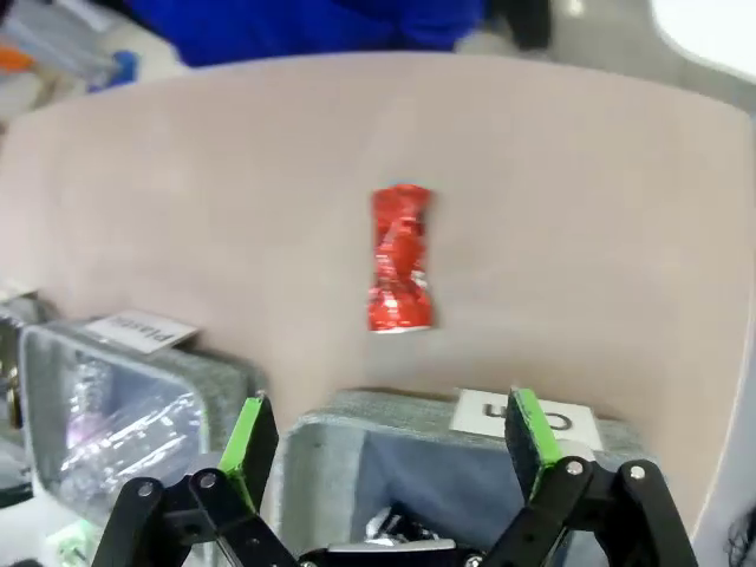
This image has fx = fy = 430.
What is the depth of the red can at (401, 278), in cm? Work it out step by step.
Physical size: about 11.5 cm
Opposite edges: (401, 184), (401, 331)
Size in pixels = 331 - 184 = 147 px
Depth = focal length * physical size / size in pixels = 430 * 11.5 / 147 = 33.6 cm
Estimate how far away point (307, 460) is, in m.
0.348
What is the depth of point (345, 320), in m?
0.389
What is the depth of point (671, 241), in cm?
31.7
